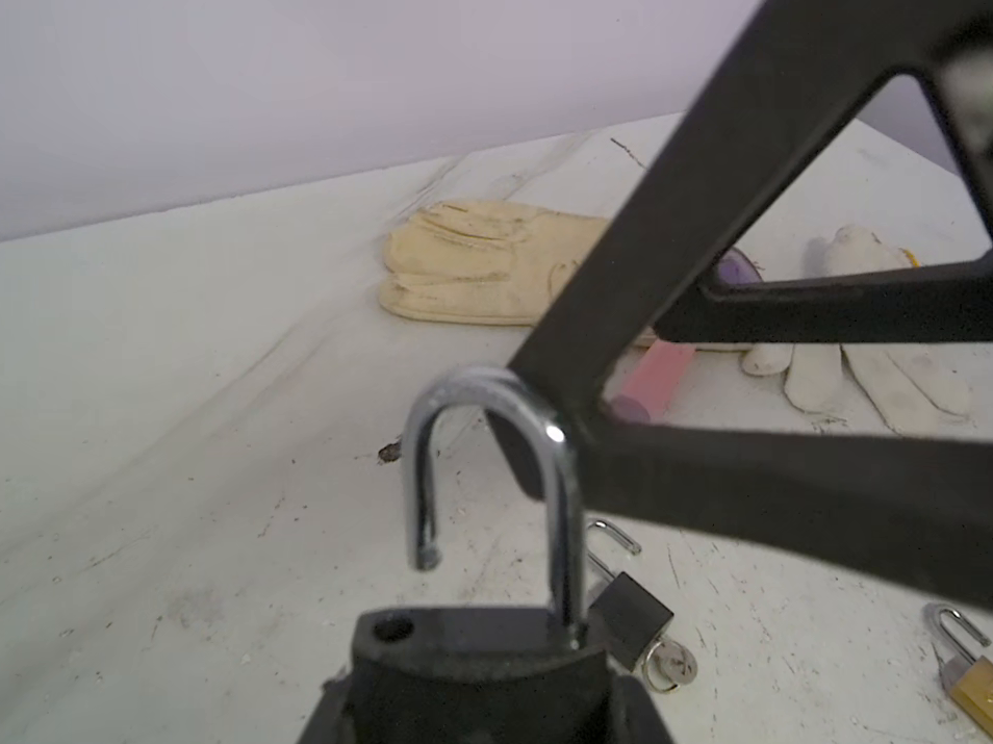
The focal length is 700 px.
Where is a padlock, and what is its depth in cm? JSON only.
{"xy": [480, 687], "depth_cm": 8.2}
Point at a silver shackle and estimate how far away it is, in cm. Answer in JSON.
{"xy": [487, 388], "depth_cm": 9.0}
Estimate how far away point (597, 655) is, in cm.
8.6
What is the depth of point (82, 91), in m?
0.478
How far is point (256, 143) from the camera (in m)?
0.552
